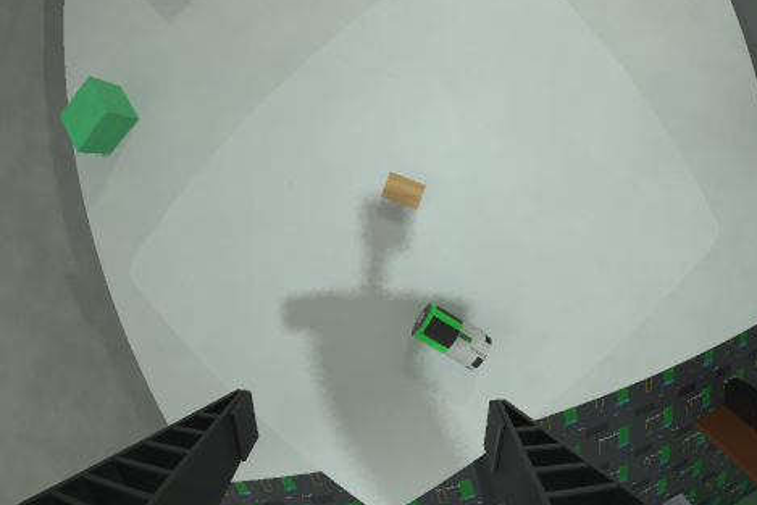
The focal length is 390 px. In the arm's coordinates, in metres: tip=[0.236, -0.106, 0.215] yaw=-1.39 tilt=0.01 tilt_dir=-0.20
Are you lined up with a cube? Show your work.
Cube: at (99, 116)
Where the gripper would land: (391, 272)
Offset right in the image ≈ -0.262 m
Offset up in the image ≈ 0.145 m
Image right, in the arm's axes = (cos(yaw), sin(yaw)) = (cos(-1.39), sin(-1.39)) = (0.180, -0.984)
Image up, in the arm's axes = (-sin(yaw), cos(yaw)) = (0.984, 0.180)
Move = offset right * image right + offset up * image up = -0.262 * (0.180, -0.984) + 0.145 * (0.984, 0.180) = (0.096, 0.284) m
New position = tip + move = (0.236, -0.106) + (0.096, 0.284) = (0.332, 0.178) m
Distance to move = sqrt(0.096^2 + 0.284^2) = 0.300 m
Lined up (within 0.02 m)? 0.300 >= 0.02, so no
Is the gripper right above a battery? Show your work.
Battery: at (452, 336)
Where the gripper would land: (391, 272)
Offset right in the image ≈ 0.051 m
Offset up in the image ≈ -0.045 m
Image right, in the arm's axes = (cos(yaw), sin(yaw)) = (cos(-1.39), sin(-1.39)) = (0.180, -0.984)
Image up, in the arm's axes = (-sin(yaw), cos(yaw)) = (0.984, 0.180)
Move = offset right * image right + offset up * image up = 0.051 * (0.180, -0.984) + (-0.045) * (0.984, 0.180) = (-0.035, -0.058) m
New position = tip + move = (0.236, -0.106) + (-0.035, -0.058) = (0.201, -0.164) m
Distance to move = sqrt((-0.035)^2 + (-0.058)^2) = 0.068 m
Lined up (within 0.02 m)? 0.068 >= 0.02, so no
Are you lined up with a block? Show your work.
Block: at (402, 191)
Where the gripper would land: (391, 272)
Offset right in the image ≈ 0.007 m
Offset up in the image ≈ 0.069 m
Image right, in the arm's axes = (cos(yaw), sin(yaw)) = (cos(-1.39), sin(-1.39)) = (0.180, -0.984)
Image up, in the arm's axes = (-sin(yaw), cos(yaw)) = (0.984, 0.180)
Move = offset right * image right + offset up * image up = 0.007 * (0.180, -0.984) + 0.069 * (0.984, 0.180) = (0.069, 0.006) m
New position = tip + move = (0.236, -0.106) + (0.069, 0.006) = (0.305, -0.100) m
Distance to move = sqrt(0.069^2 + 0.006^2) = 0.069 m
Lined up (within 0.02 m)? 0.069 >= 0.02, so no
